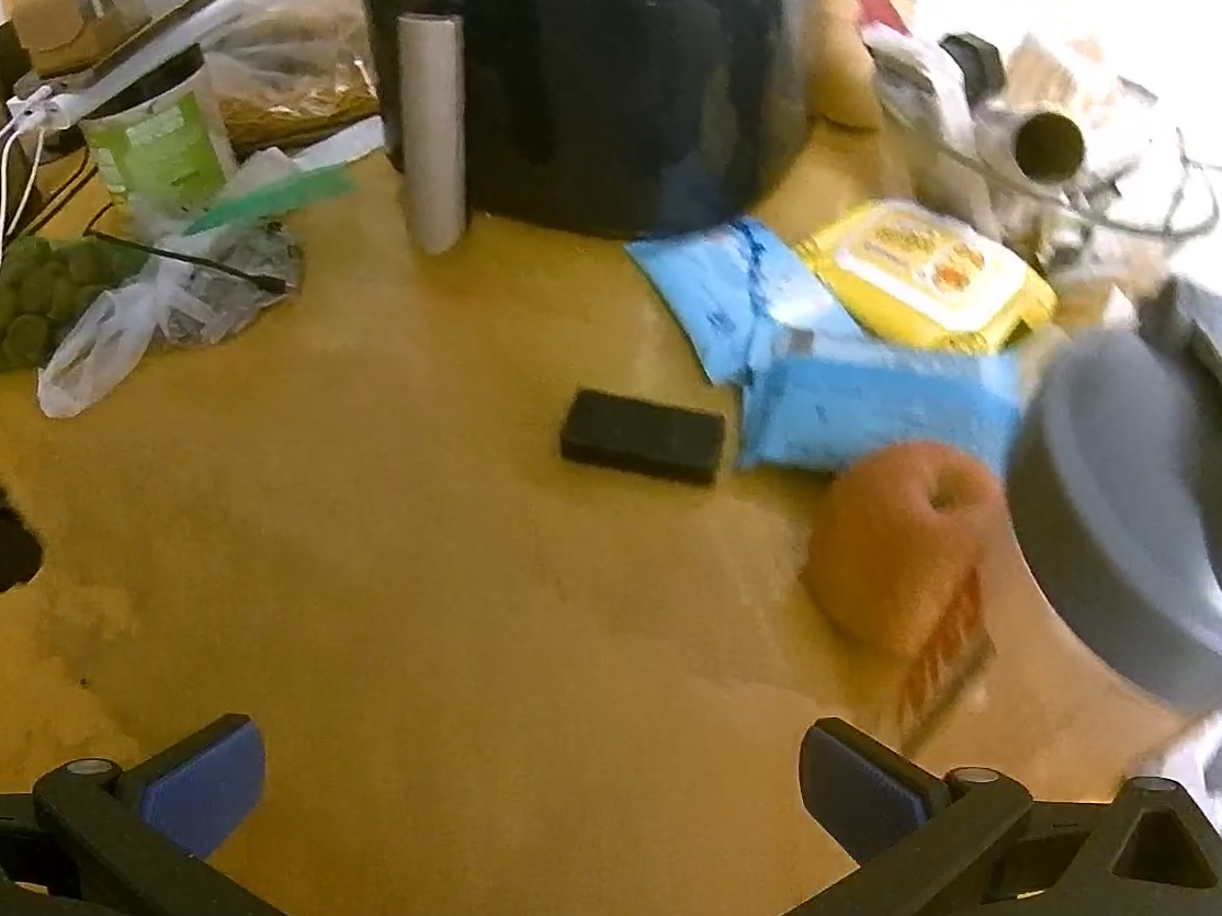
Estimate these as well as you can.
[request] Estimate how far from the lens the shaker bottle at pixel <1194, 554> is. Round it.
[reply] Roughly 11 centimetres from the viewpoint.
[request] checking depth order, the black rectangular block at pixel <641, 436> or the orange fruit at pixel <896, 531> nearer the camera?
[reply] The closer one is the orange fruit.
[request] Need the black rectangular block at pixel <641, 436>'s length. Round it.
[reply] About 7 centimetres.
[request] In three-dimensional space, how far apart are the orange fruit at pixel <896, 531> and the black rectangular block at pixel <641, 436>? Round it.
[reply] They're about 12 centimetres apart.
